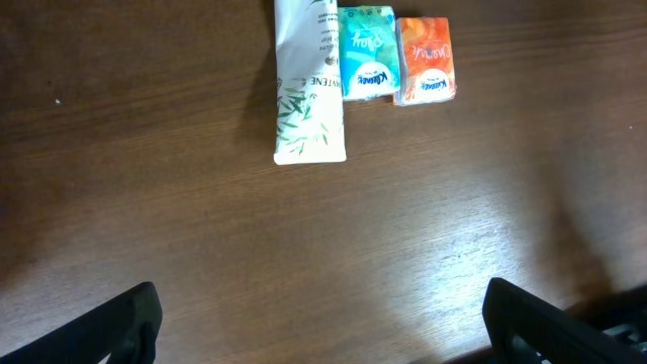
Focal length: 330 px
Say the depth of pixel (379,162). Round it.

That's 13 inches.

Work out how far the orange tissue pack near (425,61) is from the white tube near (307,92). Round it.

Around 4 inches, point to point.

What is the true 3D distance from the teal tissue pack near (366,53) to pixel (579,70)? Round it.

Roughly 10 inches in a straight line.

